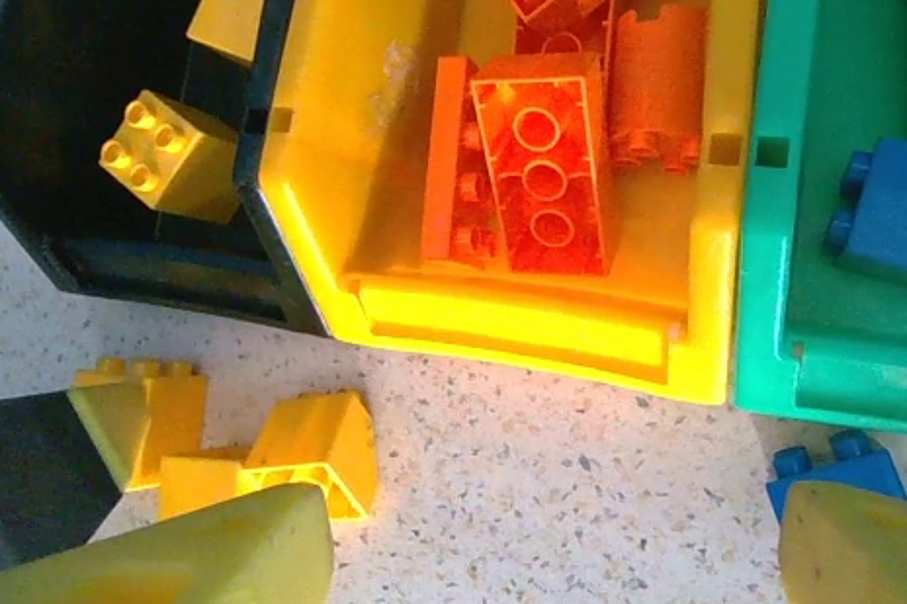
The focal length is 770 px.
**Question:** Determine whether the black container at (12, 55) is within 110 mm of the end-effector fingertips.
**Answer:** No

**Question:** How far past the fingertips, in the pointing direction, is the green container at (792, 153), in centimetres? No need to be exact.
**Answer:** Around 8 cm

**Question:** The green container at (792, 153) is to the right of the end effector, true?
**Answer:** Yes

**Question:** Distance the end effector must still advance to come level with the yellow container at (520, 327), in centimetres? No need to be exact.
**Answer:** Around 11 cm

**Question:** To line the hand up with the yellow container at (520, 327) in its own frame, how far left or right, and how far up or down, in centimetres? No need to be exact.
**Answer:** Left 1 cm, then down 4 cm

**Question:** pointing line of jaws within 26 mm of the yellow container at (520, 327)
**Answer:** No

